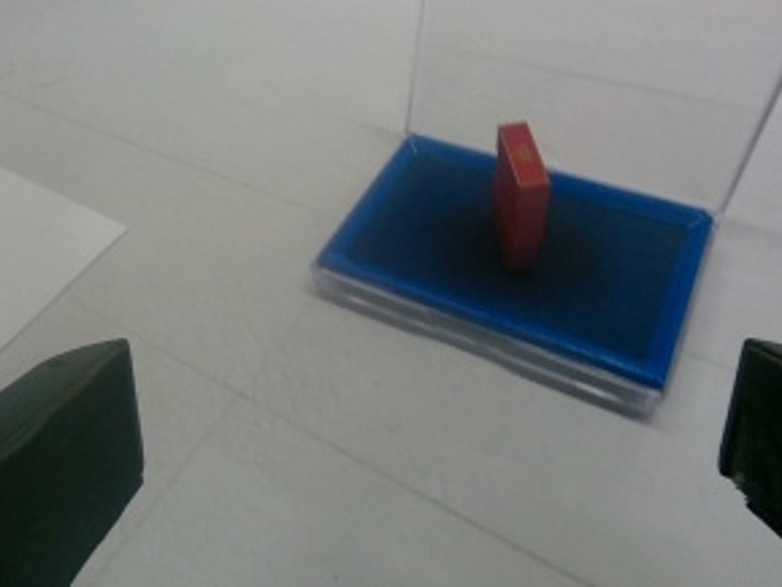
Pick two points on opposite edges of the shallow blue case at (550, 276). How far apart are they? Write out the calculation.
Actual size ≈ 13.1 cm
Edge pixels: (350, 216), (682, 316)
Size in the image = √((682 - 350)² + (316 - 216)²) = 347 px
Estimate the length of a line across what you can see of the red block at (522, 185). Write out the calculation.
Actual size ≈ 5.1 cm
Edge pixels: (517, 269), (527, 126)
Size in the image = √((527 - 517)² + (269 - 126)²) = 143 px
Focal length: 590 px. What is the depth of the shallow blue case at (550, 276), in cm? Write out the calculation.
Distance from the camera = focal length × actual size / size in the image = 590 × 13.1 / 347 = 22.3 cm
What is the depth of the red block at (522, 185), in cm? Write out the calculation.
Distance from the camera = focal length × actual size / size in the image = 590 × 5.1 / 143 = 21.0 cm
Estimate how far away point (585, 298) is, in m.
0.212
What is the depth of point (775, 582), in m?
0.169
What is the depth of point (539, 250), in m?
0.226
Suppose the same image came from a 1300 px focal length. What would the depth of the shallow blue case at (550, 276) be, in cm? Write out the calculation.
Distance from the camera = focal length × actual size / size in the image = 1300 × 13.1 / 347 = 49.1 cm
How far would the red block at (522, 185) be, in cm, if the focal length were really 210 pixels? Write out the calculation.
Distance from the camera = focal length × actual size / size in the image = 210 × 5.1 / 143 = 7.5 cm
